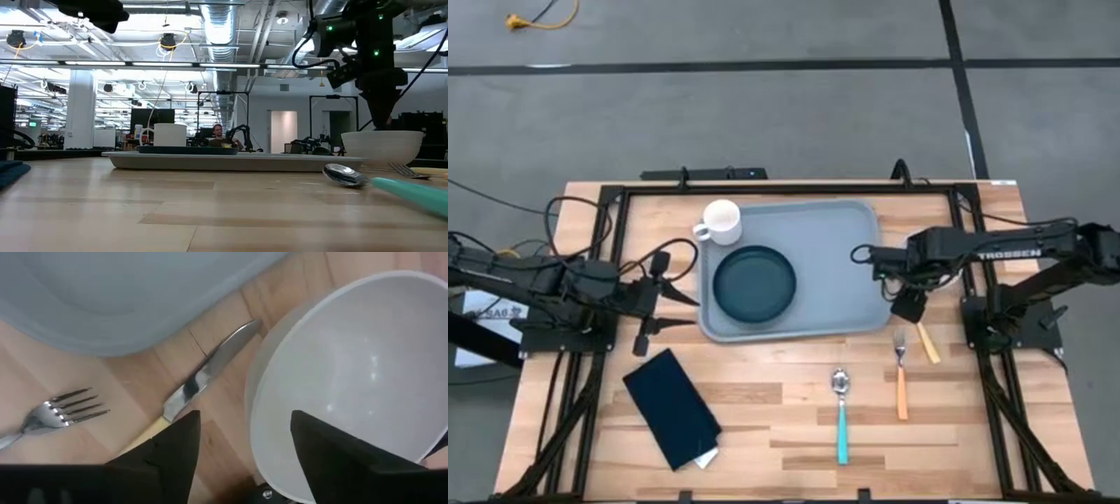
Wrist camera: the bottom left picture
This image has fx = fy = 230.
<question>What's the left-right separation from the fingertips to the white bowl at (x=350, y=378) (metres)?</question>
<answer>0.096 metres to the right</answer>
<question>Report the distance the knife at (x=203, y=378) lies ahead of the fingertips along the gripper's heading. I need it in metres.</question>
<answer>approximately 0.074 metres</answer>
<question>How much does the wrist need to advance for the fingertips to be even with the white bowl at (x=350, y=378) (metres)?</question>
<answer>approximately 0.087 metres</answer>
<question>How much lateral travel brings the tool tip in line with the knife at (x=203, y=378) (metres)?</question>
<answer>0.028 metres to the left</answer>
